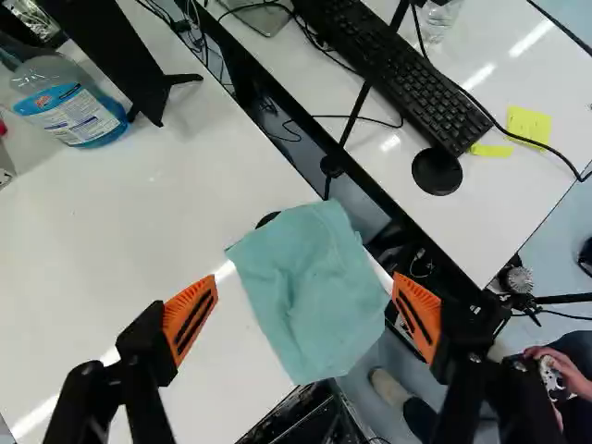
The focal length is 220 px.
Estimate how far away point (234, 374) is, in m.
0.319
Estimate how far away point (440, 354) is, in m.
0.115
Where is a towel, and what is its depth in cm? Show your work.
Pixel: (310, 287)
Opposite edges: (278, 215), (352, 368)
Size in the image = sqrt((352 - 278)^2 + (368 - 215)^2) = 170 px
Real size: about 24.7 cm
Depth = focal length * real size / size in the image = 220 * 24.7 / 170 = 32.0 cm
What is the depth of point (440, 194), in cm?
38.0
